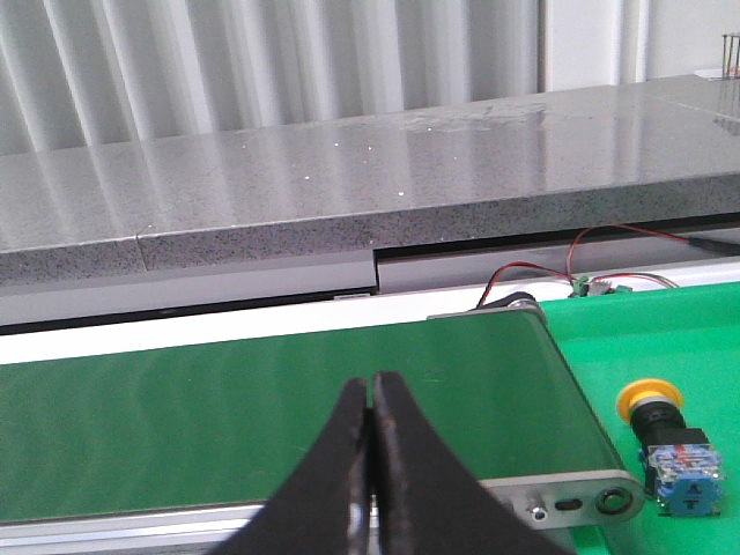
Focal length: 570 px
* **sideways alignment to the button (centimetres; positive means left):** -16.7
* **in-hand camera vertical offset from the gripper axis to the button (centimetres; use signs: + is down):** +13.6
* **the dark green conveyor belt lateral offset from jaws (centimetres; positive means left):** +5.4
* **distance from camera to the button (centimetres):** 31.9
